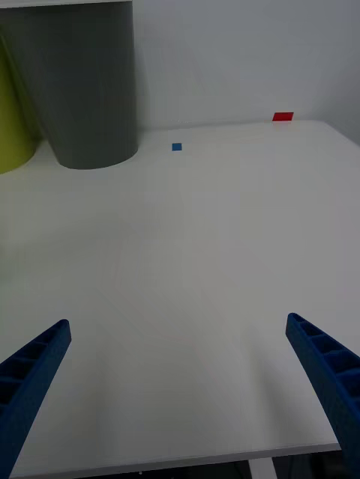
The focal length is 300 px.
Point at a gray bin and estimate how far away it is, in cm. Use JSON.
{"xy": [85, 83], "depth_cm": 42.0}
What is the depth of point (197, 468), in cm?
18.5
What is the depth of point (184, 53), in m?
0.565
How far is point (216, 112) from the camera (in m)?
0.643
